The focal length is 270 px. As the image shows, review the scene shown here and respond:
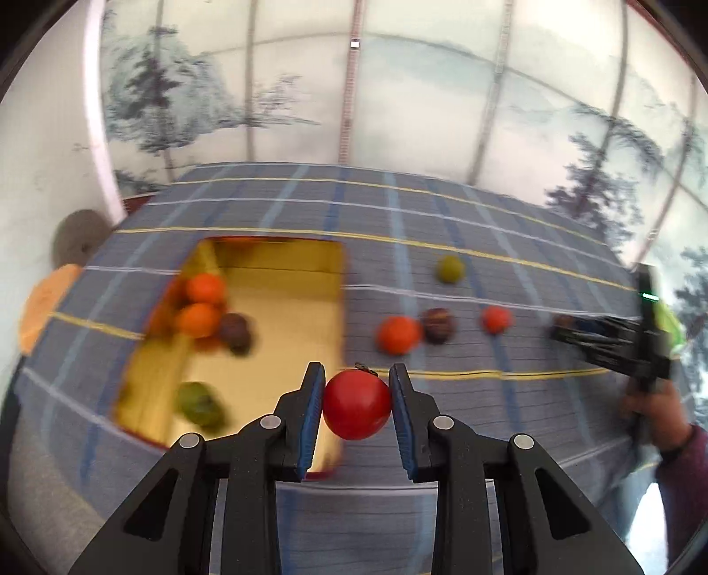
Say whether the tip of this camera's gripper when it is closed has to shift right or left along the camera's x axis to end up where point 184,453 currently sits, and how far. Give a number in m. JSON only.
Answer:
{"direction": "left", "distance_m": 0.045}

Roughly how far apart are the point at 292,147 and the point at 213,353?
99.1 centimetres

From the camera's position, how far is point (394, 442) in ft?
0.65

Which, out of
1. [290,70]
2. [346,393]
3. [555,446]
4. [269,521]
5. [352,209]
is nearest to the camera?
[269,521]

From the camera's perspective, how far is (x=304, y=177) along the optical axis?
55.6 centimetres

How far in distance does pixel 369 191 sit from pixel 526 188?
0.76m

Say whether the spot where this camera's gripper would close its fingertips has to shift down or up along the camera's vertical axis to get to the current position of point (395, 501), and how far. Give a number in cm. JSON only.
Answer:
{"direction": "down", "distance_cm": 11.7}

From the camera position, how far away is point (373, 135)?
83.6cm

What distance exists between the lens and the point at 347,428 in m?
0.10

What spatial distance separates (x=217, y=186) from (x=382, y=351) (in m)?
0.51

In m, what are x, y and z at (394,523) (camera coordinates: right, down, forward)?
(0.029, 0.165, 0.149)

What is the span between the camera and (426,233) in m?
0.43

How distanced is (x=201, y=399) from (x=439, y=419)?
182 millimetres

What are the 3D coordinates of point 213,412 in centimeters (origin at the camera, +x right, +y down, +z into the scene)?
(-11.3, 9.1, 18.3)

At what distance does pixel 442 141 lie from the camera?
0.83 meters

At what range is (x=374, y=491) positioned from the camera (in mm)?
168

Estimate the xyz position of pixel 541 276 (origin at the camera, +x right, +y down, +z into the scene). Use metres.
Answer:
(0.319, -0.039, 0.386)

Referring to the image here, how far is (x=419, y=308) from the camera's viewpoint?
12.14 inches

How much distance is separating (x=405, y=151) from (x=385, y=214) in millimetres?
580

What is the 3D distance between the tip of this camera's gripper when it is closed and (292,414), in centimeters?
5.4

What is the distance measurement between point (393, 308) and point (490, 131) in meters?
0.89

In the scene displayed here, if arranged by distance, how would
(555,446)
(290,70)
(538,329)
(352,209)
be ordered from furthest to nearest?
(290,70), (352,209), (538,329), (555,446)

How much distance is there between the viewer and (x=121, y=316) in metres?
0.25

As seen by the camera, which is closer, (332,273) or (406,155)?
(332,273)

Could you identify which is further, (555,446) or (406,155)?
(406,155)

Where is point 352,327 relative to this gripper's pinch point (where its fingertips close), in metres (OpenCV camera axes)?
(-0.002, -0.005, 0.150)

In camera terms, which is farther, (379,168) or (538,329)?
(379,168)
